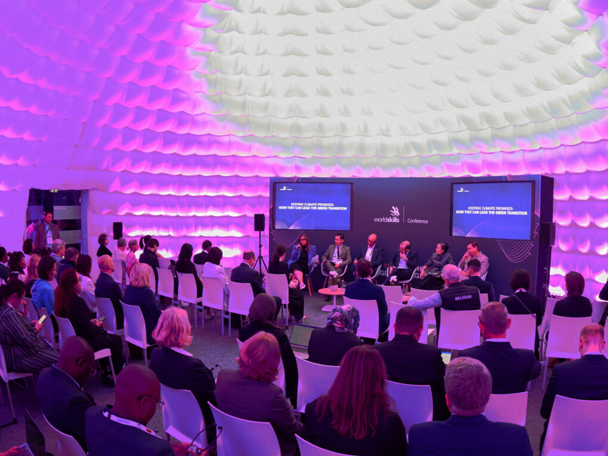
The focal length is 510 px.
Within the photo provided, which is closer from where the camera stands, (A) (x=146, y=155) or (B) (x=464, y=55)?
(B) (x=464, y=55)

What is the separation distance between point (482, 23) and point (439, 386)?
6716 mm

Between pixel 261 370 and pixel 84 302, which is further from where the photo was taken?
pixel 84 302

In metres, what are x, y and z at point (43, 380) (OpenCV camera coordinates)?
(-1.54, 0.90, 3.08)

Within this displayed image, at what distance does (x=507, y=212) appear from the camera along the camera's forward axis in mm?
9753

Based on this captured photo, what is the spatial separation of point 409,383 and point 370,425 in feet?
3.39

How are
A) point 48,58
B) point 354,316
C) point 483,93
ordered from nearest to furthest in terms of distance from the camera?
point 354,316 < point 48,58 < point 483,93

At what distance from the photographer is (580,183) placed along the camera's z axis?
941 cm

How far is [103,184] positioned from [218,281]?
18.9ft

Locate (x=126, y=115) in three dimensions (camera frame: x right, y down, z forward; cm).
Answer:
(-358, -227, 1056)

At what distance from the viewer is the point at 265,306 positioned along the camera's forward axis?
175 inches

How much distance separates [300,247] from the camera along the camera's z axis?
1093 cm

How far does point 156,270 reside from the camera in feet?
30.3

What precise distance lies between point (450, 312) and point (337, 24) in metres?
5.91

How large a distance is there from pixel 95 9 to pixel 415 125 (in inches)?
278

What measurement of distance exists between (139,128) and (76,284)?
19.9ft

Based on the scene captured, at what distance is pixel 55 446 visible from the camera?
4316 mm

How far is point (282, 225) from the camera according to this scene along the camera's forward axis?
12443 mm

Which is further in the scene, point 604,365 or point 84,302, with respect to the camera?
point 84,302

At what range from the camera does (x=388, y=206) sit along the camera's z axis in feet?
37.6

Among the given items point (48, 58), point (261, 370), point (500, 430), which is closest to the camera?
point (500, 430)

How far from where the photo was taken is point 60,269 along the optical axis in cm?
773

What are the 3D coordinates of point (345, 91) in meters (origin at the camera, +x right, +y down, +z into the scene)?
(0.91, -2.97, 11.15)
